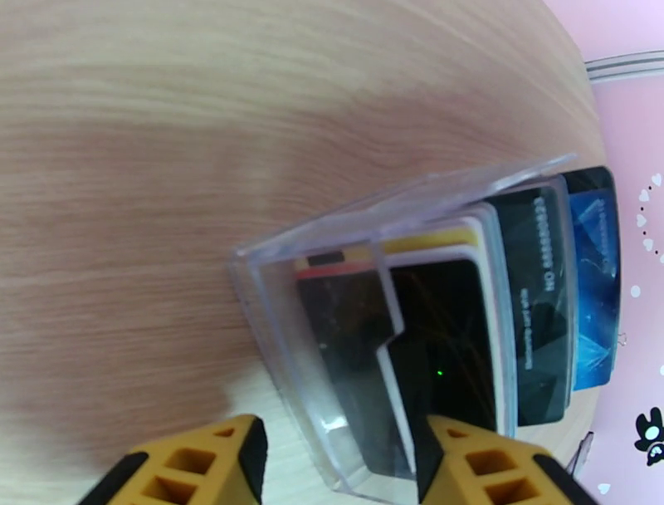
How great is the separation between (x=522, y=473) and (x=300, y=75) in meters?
0.134

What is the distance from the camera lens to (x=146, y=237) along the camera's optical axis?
85 millimetres

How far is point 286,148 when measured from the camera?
109mm

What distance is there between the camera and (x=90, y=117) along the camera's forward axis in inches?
2.86

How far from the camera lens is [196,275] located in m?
0.094

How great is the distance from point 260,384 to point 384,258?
5.8 cm

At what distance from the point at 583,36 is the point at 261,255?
0.630m

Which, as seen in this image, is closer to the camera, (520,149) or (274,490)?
(274,490)

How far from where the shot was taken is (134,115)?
0.081 metres

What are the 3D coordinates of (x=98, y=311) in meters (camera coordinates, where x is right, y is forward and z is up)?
(-0.064, 0.077, -0.014)

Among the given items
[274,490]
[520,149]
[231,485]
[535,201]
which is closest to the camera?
[231,485]

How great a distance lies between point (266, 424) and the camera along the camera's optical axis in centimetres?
10.6

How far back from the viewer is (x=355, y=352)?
0.097 meters

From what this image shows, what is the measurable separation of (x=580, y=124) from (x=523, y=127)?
21.3cm

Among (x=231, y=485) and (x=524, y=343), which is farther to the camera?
(x=524, y=343)

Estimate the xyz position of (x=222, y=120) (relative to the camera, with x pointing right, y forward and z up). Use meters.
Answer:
(-0.034, 0.096, 0.042)

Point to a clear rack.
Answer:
(274, 282)

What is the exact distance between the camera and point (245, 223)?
10.2 centimetres
